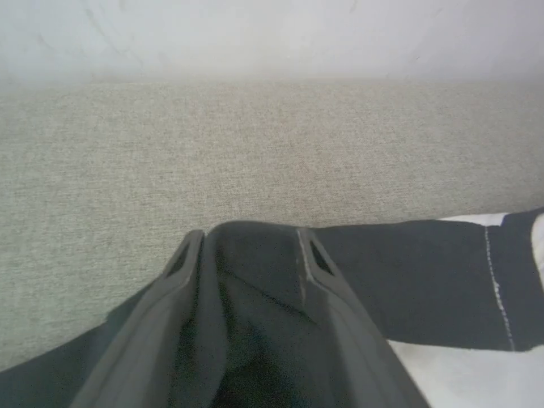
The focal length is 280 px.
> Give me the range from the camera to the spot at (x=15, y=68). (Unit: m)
0.295 m
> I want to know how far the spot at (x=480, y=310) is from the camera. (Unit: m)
0.146 m
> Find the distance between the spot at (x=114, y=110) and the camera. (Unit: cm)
19.7 cm
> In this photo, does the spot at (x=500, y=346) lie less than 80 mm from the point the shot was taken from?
no
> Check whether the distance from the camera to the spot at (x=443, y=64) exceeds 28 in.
no
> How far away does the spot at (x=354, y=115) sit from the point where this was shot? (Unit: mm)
222 mm
